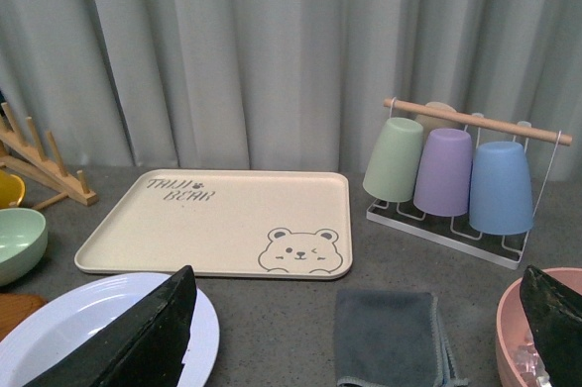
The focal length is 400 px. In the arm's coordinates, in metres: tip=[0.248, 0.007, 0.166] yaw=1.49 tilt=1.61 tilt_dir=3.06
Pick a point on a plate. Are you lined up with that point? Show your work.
Plate: at (60, 336)
Spot straight below the gripper: below the image
Offset right in the image ≈ -0.283 m
Offset up in the image ≈ 0.212 m
Image right, in the arm's axes = (cos(yaw), sin(yaw)) = (cos(1.49), sin(1.49)) = (0.081, 0.997)
Image up, in the arm's axes = (-sin(yaw), cos(yaw)) = (-0.997, 0.081)
Move = offset right × image right + offset up × image up = -0.283 × (0.081, 0.997) + 0.212 × (-0.997, 0.081) = (-0.234, -0.265) m
New position = tip + move = (0.248, 0.007) + (-0.234, -0.265) = (0.014, -0.258) m
Distance to move = √((-0.234)² + (-0.265)²) = 0.354 m
Lined up (within 0.02 m)? 0.354 ≥ 0.02, so no
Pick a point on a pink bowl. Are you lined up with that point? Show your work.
Pink bowl: at (507, 351)
Spot straight below the gripper: below the image
Offset right in the image ≈ 0.143 m
Offset up in the image ≈ 0.141 m
Image right, in the arm's axes = (cos(yaw), sin(yaw)) = (cos(1.49), sin(1.49)) = (0.081, 0.997)
Image up, in the arm's axes = (-sin(yaw), cos(yaw)) = (-0.997, 0.081)
Move = offset right × image right + offset up × image up = 0.143 × (0.081, 0.997) + 0.141 × (-0.997, 0.081) = (-0.129, 0.154) m
New position = tip + move = (0.248, 0.007) + (-0.129, 0.154) = (0.119, 0.161) m
Distance to move = √((-0.129)² + 0.154²) = 0.201 m
Lined up (within 0.02 m)? 0.201 ≥ 0.02, so no
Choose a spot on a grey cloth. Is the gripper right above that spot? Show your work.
Grey cloth: at (389, 338)
Spot straight below the gripper: below the image
Offset right in the image ≈ 0.065 m
Offset up in the image ≈ 0.224 m
Image right, in the arm's axes = (cos(yaw), sin(yaw)) = (cos(1.49), sin(1.49)) = (0.081, 0.997)
Image up, in the arm's axes = (-sin(yaw), cos(yaw)) = (-0.997, 0.081)
Move = offset right × image right + offset up × image up = 0.065 × (0.081, 0.997) + 0.224 × (-0.997, 0.081) = (-0.218, 0.083) m
New position = tip + move = (0.248, 0.007) + (-0.218, 0.083) = (0.030, 0.090) m
Distance to move = √((-0.218)² + 0.083²) = 0.233 m
Lined up (within 0.02 m)? 0.233 ≥ 0.02, so no
